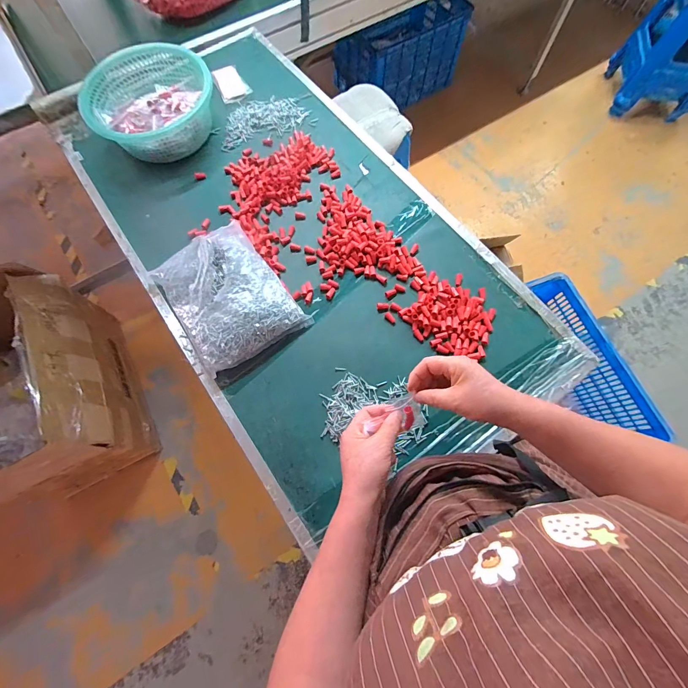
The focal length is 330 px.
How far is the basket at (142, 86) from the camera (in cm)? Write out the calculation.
Opposite edges: (77, 103), (211, 103)
Real span: about 30.8 cm
Apparent span = 211 - 77 = 134 px
Distance from the camera = focal length * real span / apparent span = 330 * 30.8 / 134 = 75.9 cm
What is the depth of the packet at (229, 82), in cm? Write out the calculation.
Opposite edges: (224, 67), (239, 100)
Real span: about 9.1 cm
Apparent span = sqrt((239 - 224)^2 + (100 - 67)^2) = 36 px
Distance from the camera = focal length * real span / apparent span = 330 * 9.1 / 36 = 83.4 cm
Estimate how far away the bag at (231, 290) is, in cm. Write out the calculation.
Opposite edges: (195, 238), (263, 350)
Real span: about 24.4 cm
Apparent span = sqrt((263 - 195)^2 + (350 - 238)^2) = 131 px
Distance from the camera = focal length * real span / apparent span = 330 * 24.4 / 131 = 61.5 cm
